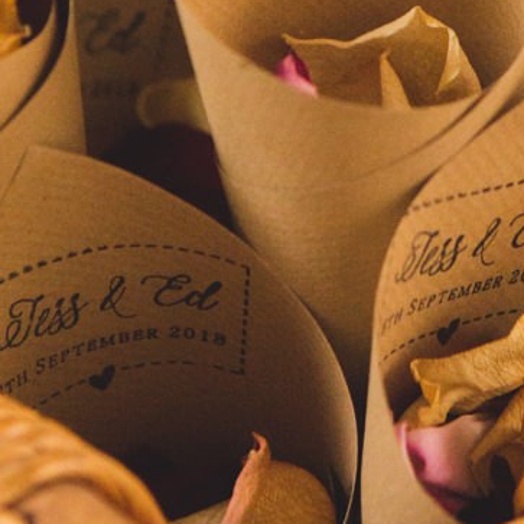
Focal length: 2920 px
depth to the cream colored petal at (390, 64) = 45.5 cm
